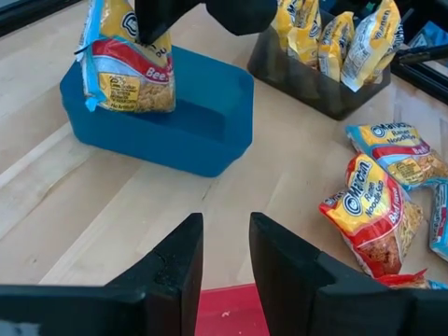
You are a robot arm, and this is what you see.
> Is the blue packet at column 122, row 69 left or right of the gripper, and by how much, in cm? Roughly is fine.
8cm to the left.
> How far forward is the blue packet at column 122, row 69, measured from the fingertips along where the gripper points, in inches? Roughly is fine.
7in.
